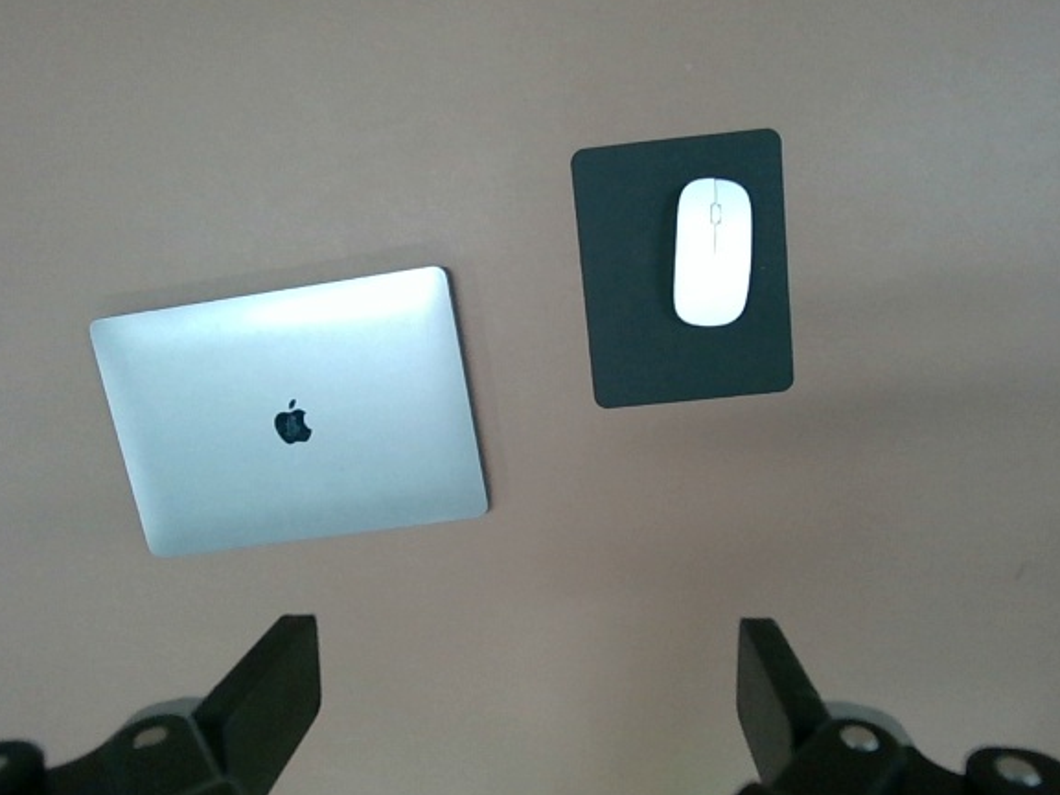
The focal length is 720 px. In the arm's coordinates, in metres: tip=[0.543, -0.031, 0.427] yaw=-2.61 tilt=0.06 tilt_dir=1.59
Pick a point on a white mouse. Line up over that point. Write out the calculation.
White mouse: at (711, 256)
Going straight down, the gripper lands at: (576, 385)
Gap right in the picture ≈ 0.105 m
Gap up in the picture ≈ 0.102 m
Picture right, in the arm's axes = (cos(yaw), sin(yaw)) = (cos(-2.61), sin(-2.61)) = (-0.862, -0.507)
Picture up, in the arm's axes = (-sin(yaw), cos(yaw)) = (0.507, -0.862)
Move = gap right × picture right + gap up × picture up = 0.105 × (-0.862, -0.507) + 0.102 × (0.507, -0.862) = (-0.039, -0.141) m
Target = tip + move = (0.543, -0.031) + (-0.039, -0.141) = (0.504, -0.172) m
Length of the move = √((-0.039)² + (-0.141)²) = 0.146 m
Lined up already (within 0.02 m)? 0.146 ≥ 0.02, so no
